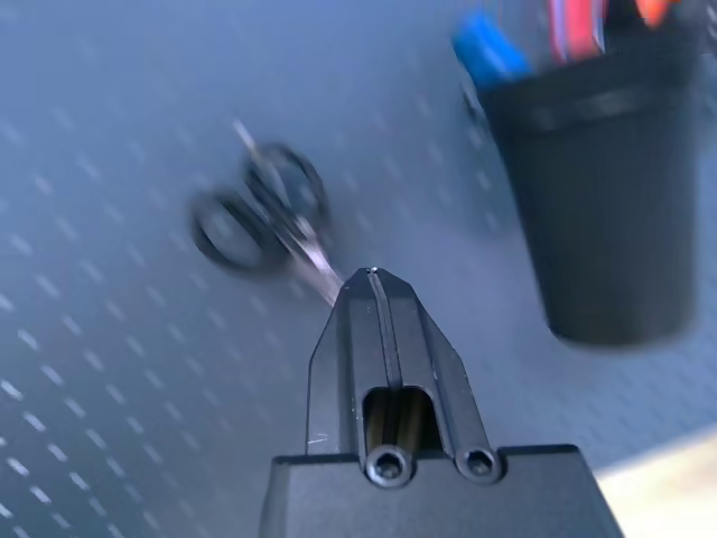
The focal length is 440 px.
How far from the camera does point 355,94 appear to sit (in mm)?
212

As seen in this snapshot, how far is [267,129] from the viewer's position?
0.212 m

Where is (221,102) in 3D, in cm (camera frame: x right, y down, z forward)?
(-6.5, -7.9, 20.6)

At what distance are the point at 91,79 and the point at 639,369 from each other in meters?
0.346

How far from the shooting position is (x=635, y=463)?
0.300 m

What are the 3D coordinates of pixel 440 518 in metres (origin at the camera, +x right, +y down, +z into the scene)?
(0.013, 0.041, 0.072)

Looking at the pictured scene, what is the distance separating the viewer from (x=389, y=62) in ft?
0.686

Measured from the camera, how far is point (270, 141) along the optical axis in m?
0.214

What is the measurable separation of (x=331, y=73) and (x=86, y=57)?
0.358ft

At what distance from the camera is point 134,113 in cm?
20.4

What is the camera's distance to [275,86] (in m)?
0.207

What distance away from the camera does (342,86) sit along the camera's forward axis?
210mm

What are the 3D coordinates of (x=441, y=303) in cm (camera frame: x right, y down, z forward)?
(4.7, 1.8, 25.0)

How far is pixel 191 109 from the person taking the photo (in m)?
0.206

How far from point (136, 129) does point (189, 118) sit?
2.6 centimetres
